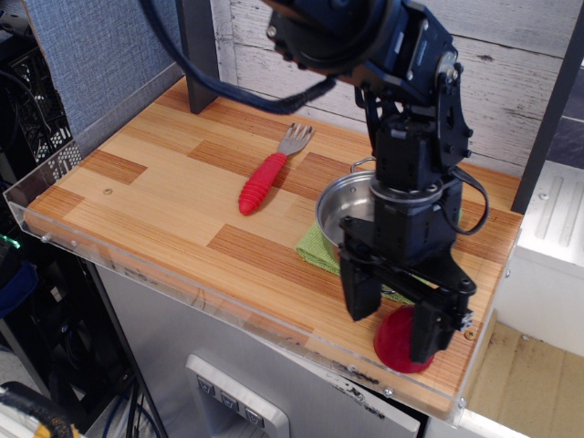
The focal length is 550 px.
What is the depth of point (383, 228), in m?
0.320
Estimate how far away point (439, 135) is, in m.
0.276
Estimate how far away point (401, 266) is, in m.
0.318
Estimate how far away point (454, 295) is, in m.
0.309
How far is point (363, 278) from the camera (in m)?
0.364
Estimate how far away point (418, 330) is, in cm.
32.0
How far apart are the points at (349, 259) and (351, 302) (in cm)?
3.2
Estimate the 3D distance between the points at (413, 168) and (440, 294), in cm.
7.4
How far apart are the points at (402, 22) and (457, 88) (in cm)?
5.8
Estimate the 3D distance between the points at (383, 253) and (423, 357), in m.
0.065
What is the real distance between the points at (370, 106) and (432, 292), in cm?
11.4
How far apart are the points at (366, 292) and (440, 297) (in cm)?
7.1
